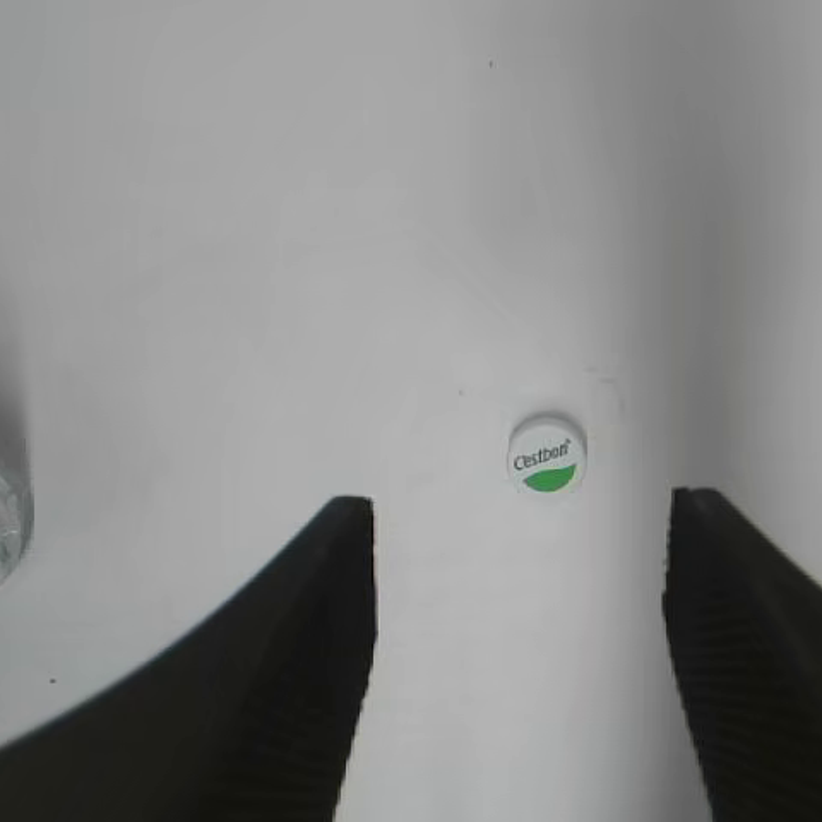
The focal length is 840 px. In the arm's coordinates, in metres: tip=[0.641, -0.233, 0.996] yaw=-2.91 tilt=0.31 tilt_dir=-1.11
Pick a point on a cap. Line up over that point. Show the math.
Cap: at (545, 451)
Spot straight below the gripper: (552, 378)
Gap right in the image ~ -0.003 m
Gap up in the image ~ -0.028 m
Image right, in the arm's axes = (cos(yaw), sin(yaw)) = (cos(-2.91), sin(-2.91)) = (-0.973, -0.230)
Image up, in the arm's axes = (-sin(yaw), cos(yaw)) = (0.230, -0.973)
Move = gap right * image right + gap up * image up = -0.003 * (-0.973, -0.230) + (-0.028) * (0.230, -0.973) = (-0.004, 0.028) m
Goal = tip + move = (0.641, -0.233) + (-0.004, 0.028) = (0.637, -0.205) m
Length of the move = sqrt((-0.004)**2 + 0.028**2) = 0.028 m
Lined up before the move (within 0.02 m)? 0.028 >= 0.02, so no
